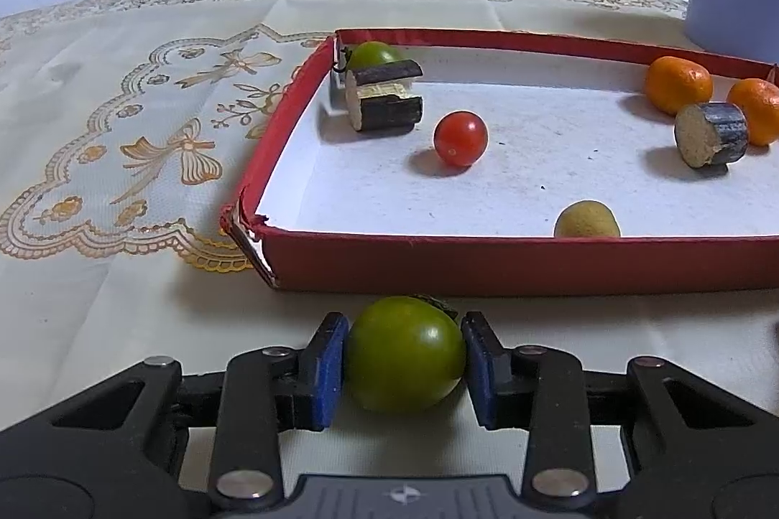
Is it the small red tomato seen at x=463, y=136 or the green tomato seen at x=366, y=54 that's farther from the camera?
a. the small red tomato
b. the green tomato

b. the green tomato

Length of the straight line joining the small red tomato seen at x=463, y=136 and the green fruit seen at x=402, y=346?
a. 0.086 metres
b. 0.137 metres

b. 0.137 metres

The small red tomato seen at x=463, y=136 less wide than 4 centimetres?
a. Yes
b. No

a. Yes

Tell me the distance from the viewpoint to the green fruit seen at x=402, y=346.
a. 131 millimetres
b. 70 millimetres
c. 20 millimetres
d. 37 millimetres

a. 131 millimetres

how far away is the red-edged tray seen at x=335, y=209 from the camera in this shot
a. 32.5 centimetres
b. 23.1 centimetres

b. 23.1 centimetres

